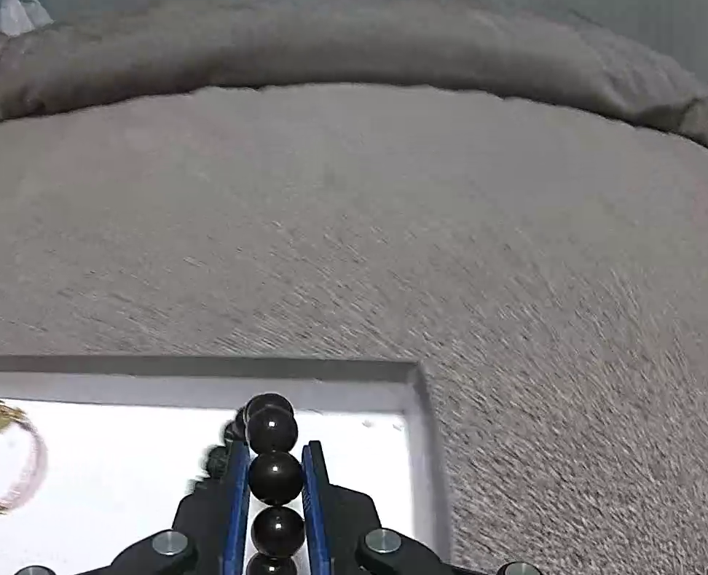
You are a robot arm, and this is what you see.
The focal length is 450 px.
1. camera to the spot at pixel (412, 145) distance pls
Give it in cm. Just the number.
43.6
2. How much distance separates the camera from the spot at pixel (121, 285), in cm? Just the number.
27.3
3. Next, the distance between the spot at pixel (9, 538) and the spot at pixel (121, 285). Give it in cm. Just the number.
18.1
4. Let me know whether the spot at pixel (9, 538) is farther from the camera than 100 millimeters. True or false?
true
